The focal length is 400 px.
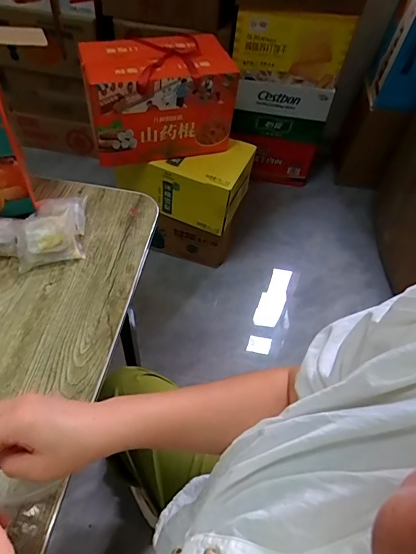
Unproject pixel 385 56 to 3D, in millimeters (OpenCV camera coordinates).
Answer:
(511, -639, 1164)

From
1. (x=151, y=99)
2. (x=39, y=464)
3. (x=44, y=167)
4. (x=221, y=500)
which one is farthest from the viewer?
(x=44, y=167)

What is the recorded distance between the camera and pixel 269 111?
1.57m

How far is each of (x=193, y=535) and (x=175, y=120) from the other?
107.5 cm

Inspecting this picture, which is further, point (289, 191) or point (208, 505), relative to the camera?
point (289, 191)

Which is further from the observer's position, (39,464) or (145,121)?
(145,121)

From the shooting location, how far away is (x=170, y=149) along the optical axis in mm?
1221

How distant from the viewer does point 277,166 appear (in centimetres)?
172.1

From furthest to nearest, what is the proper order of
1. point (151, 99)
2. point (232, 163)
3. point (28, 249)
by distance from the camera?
point (232, 163), point (151, 99), point (28, 249)

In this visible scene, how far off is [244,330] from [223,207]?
1.442 ft

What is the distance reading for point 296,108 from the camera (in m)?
1.52

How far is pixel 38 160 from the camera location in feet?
6.43

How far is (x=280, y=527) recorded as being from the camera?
26.1 cm

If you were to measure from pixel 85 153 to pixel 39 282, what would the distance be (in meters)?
1.58

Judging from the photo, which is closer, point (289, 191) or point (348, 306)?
point (348, 306)

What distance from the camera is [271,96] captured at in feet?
5.08

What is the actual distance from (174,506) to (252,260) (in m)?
1.09

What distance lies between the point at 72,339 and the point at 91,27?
4.706 feet

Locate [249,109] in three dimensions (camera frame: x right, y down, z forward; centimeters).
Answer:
(16.3, -67.4, 159.9)

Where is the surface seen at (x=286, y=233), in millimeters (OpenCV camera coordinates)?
(308, -174, 1599)

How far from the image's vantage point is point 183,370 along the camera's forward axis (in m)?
1.28

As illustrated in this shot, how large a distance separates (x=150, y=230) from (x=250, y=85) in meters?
1.13

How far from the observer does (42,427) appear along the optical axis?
1.111 ft
